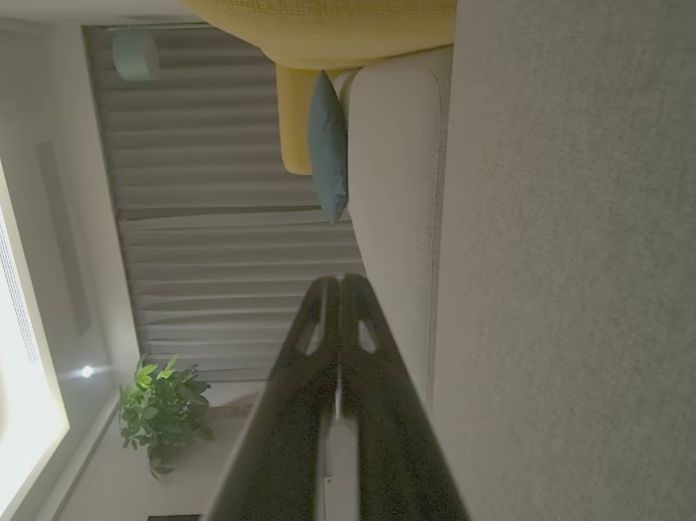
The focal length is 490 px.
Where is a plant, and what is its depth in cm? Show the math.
Pixel: (163, 405)
Edges: (125, 442), (198, 380)
Size in the image = sqrt((198 - 125)^2 + (442 - 380)^2) = 96 px
Real size: about 70.4 cm
Depth = focal length * real size / size in the image = 490 * 70.4 / 96 = 359.3 cm
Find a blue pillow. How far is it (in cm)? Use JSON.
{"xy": [328, 126], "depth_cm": 178.2}
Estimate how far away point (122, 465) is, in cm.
360.5
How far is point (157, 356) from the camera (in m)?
4.44
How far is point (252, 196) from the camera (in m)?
3.98
